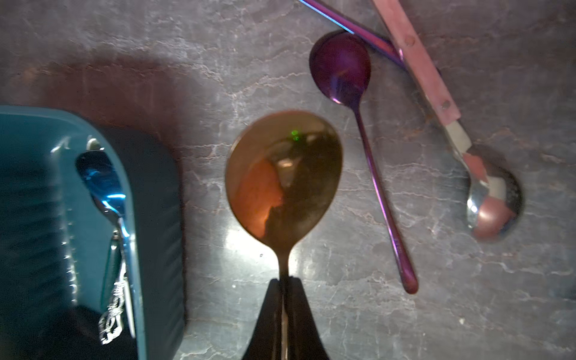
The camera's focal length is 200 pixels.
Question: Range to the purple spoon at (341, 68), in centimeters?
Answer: 14.0 cm.

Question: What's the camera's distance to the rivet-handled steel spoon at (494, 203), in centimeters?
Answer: 13.6 cm.

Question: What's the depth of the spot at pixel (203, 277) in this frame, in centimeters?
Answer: 20.5 cm.

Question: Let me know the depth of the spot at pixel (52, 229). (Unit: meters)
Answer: 0.210 m.

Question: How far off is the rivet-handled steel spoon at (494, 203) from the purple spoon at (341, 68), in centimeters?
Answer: 13.4 cm.

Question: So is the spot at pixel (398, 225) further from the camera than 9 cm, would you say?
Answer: Yes.

